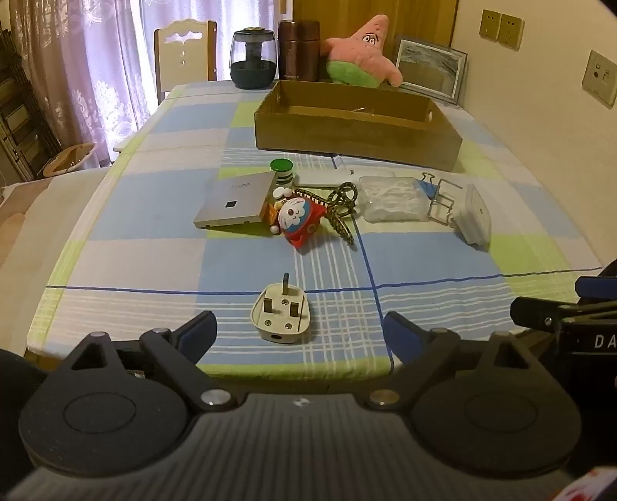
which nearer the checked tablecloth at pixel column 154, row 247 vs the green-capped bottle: The checked tablecloth.
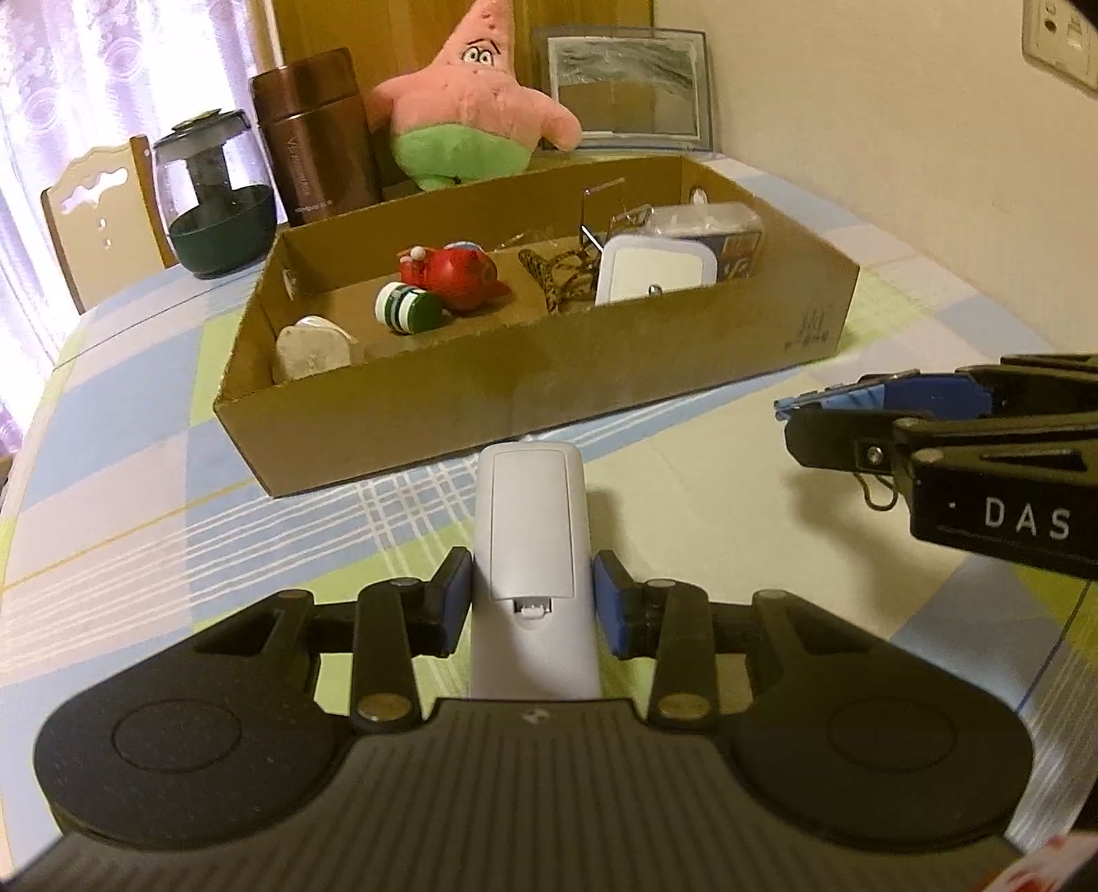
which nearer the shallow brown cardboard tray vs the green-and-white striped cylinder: The shallow brown cardboard tray.
